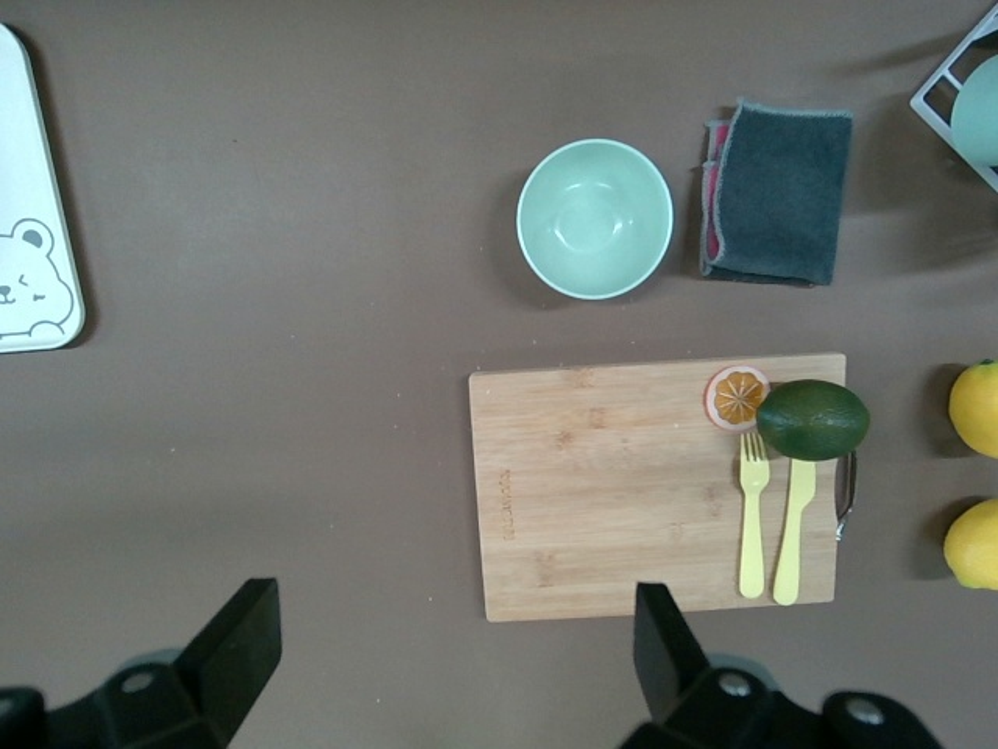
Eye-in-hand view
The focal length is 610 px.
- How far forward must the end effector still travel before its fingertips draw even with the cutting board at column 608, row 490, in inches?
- 14.6 in
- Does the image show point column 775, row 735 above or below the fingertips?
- below
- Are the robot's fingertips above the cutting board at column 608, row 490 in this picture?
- no
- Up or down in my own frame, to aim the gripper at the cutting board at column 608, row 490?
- down
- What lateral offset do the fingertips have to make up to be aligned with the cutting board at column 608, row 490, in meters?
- right: 0.109 m
